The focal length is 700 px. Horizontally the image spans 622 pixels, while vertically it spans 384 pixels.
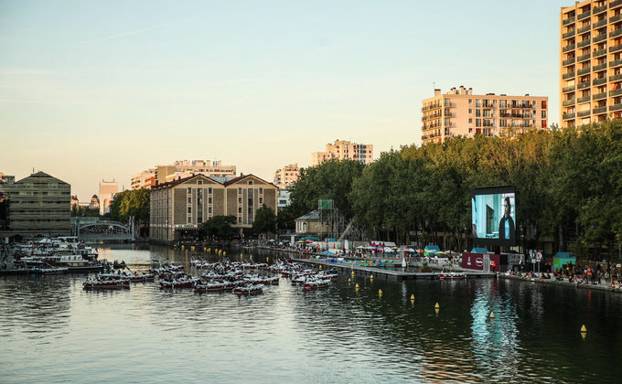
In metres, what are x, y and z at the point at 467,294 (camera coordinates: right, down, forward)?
(17.88, 11.73, 79.31)

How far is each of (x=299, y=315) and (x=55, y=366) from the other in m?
25.2

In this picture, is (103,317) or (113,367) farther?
(103,317)

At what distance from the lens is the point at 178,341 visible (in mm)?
54938

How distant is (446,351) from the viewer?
50.5 m

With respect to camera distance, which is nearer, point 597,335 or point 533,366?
point 533,366

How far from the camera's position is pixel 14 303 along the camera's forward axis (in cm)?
7594

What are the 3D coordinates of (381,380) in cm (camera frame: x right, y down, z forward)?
(440, 1171, 4316)

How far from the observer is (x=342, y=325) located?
6125 centimetres

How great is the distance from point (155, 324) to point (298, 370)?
21501 millimetres

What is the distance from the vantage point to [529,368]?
45.8 metres

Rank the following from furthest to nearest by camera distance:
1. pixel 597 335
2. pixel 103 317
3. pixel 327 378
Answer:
pixel 103 317 → pixel 597 335 → pixel 327 378

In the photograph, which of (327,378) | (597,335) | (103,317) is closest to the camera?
(327,378)

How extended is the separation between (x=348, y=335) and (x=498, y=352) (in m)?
12.3

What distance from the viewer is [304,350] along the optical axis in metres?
51.4

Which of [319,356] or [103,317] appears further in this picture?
[103,317]

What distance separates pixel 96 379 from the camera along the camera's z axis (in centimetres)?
4406

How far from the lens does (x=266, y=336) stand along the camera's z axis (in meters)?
56.3

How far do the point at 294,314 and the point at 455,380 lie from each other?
2714 centimetres

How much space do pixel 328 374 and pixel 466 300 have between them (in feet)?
112

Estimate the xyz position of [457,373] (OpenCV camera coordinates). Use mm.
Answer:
(9349, 11562, 44312)

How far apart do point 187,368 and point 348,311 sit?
25.6 m

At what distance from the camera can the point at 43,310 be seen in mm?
70875
